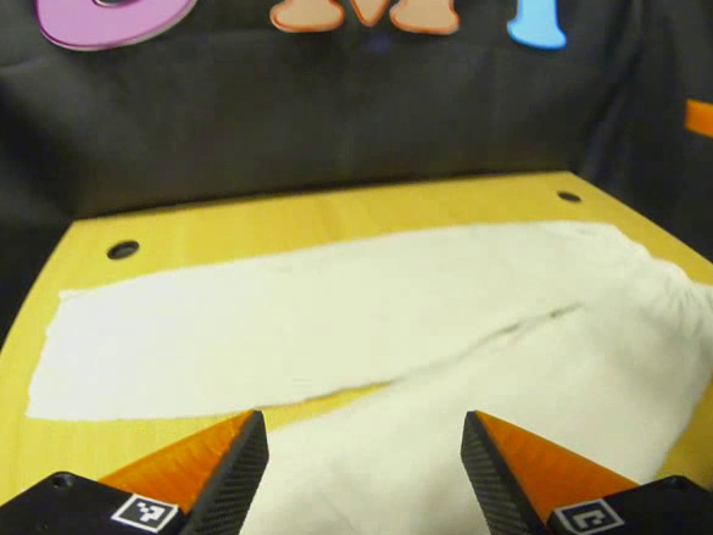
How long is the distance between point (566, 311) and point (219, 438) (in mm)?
420

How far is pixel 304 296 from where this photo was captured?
0.450 m

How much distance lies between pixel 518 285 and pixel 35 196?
0.795 m

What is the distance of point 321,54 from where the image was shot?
48.9 cm

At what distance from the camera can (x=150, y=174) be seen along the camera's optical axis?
21.90 inches

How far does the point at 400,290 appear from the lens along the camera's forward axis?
460mm

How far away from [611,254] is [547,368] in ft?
0.974

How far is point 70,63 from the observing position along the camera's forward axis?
381 mm

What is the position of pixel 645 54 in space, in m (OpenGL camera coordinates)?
(0.521, 0.434, -0.454)

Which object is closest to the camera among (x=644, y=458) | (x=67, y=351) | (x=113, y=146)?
(x=644, y=458)

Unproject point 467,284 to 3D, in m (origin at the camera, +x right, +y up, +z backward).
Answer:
(0.137, -0.025, -0.468)

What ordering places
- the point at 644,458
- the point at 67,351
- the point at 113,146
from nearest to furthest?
the point at 644,458
the point at 67,351
the point at 113,146

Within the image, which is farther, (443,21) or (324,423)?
(443,21)

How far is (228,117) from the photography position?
0.526 meters

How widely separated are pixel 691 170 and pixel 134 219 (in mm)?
1050

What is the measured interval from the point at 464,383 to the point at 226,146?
50.4cm

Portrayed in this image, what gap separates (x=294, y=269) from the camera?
0.490 m

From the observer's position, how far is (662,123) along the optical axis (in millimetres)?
503

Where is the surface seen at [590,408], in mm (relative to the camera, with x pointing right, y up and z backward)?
(217, -153, -296)

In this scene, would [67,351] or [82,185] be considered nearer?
[67,351]

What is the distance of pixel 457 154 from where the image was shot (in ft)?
2.044

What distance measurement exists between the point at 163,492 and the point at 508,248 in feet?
1.742

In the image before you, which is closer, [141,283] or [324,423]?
[324,423]
